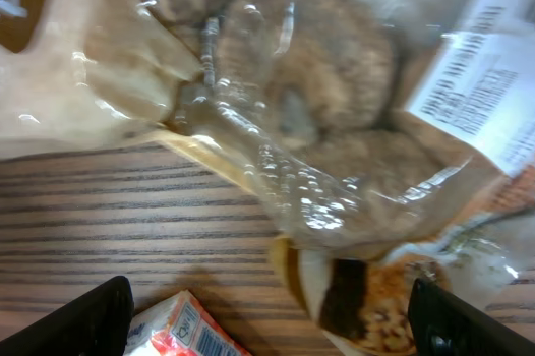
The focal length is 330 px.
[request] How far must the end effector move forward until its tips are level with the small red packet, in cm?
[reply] 3.1
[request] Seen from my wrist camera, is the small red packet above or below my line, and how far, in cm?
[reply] 5.3 down
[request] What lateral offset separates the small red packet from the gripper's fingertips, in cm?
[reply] 4.2 left
